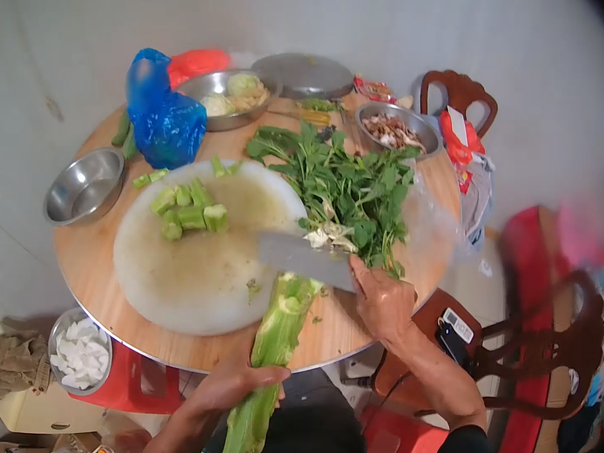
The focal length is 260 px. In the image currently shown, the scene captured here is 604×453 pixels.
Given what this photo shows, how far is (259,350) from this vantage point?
11.67 inches

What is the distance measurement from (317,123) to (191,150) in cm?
38.7

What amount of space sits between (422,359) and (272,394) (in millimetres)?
231

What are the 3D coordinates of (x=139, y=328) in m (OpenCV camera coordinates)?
(-0.297, 0.195, 0.386)

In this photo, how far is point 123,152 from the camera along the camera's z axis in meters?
0.542

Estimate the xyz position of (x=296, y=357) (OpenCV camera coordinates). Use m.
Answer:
(-0.003, 0.223, 0.402)

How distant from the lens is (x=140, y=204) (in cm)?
52.0

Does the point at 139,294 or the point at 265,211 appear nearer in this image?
the point at 139,294

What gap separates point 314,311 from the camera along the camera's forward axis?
1.473 feet

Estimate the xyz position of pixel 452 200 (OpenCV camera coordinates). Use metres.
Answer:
(0.431, -0.074, 0.644)

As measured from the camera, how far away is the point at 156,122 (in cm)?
49.5

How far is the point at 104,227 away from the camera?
505 millimetres

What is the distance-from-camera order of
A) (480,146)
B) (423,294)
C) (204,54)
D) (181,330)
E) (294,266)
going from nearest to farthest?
(294,266)
(181,330)
(423,294)
(204,54)
(480,146)

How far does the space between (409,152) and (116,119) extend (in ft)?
3.163

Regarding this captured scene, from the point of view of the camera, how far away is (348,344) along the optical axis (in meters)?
0.422

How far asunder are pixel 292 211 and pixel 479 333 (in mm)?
828

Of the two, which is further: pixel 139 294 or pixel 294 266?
pixel 139 294

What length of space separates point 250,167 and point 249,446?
0.548 meters

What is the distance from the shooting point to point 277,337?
30.9 cm

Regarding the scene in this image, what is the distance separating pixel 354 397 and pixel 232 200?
969 mm

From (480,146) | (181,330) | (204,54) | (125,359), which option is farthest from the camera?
(480,146)

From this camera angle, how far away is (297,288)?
0.353 m
